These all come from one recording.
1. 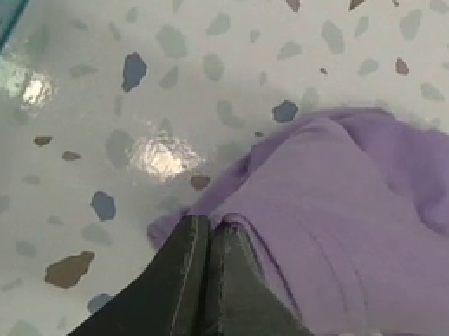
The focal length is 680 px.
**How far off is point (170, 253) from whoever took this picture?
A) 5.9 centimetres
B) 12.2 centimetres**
B

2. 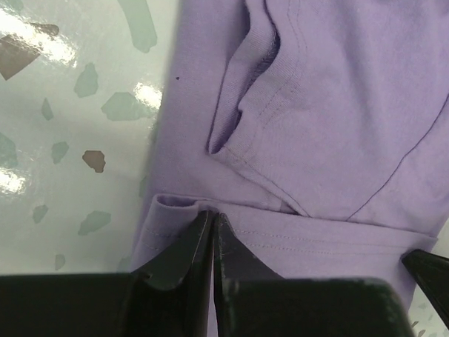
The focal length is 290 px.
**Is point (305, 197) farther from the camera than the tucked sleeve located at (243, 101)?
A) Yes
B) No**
A

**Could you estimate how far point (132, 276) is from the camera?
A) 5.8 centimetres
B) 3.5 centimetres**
B

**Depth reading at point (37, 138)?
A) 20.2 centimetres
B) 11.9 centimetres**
B

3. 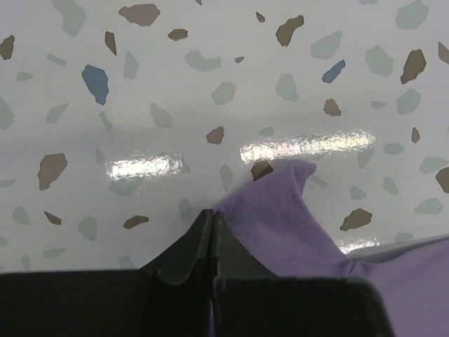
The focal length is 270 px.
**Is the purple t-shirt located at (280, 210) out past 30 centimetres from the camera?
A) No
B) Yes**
A

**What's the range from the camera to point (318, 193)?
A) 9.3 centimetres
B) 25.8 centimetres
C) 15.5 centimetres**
C

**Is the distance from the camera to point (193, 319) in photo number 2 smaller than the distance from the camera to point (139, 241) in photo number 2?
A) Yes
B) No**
A

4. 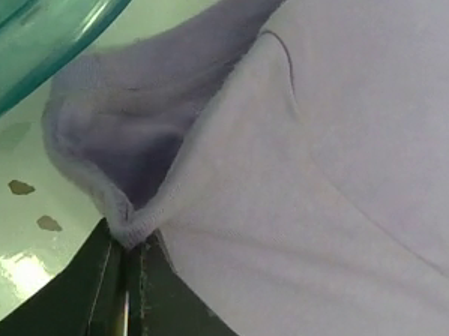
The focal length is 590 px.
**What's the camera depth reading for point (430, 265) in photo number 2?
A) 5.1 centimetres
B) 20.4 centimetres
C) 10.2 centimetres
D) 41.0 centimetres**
B

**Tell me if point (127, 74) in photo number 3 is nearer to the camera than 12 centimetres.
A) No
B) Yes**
A

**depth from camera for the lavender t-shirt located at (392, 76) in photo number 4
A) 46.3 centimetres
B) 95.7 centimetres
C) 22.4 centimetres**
C

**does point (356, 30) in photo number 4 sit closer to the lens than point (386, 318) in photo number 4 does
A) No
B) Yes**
B

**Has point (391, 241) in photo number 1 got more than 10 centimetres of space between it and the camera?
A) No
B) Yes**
B

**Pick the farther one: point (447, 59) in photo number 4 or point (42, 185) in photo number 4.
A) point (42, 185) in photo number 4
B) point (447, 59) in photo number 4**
B

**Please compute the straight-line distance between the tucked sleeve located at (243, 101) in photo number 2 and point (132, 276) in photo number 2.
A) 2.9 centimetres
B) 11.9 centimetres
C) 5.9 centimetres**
B

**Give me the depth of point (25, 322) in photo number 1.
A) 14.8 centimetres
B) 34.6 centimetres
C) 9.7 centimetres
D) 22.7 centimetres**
B

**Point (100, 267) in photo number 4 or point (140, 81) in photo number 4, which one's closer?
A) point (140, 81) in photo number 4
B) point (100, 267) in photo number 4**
B

